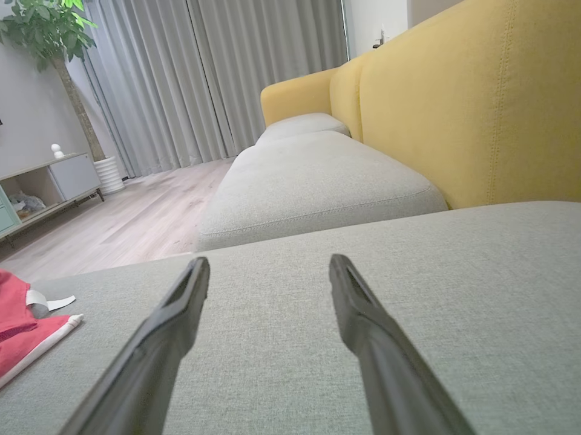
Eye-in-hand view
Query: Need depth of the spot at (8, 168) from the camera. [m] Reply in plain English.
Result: The camera is 2.19 m from the spot at (8, 168).
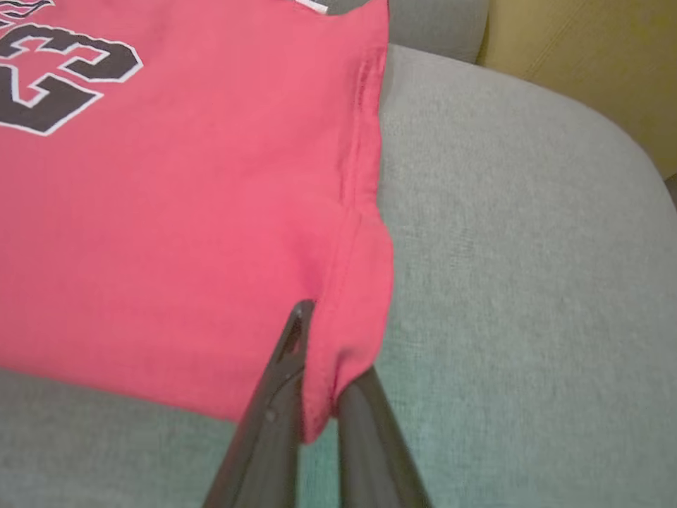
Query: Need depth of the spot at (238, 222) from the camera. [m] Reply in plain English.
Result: The camera is 0.14 m from the spot at (238, 222).
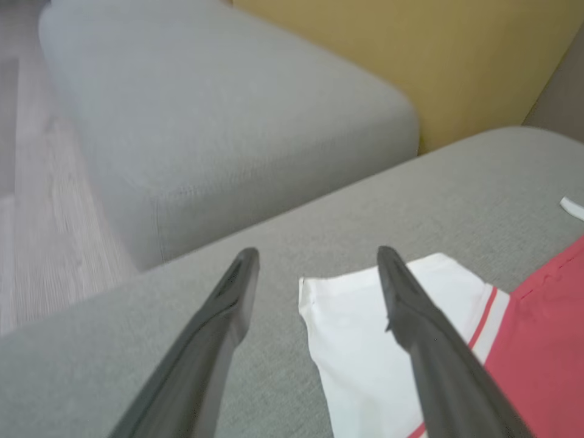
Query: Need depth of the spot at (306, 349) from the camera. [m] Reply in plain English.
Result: The camera is 0.19 m from the spot at (306, 349).
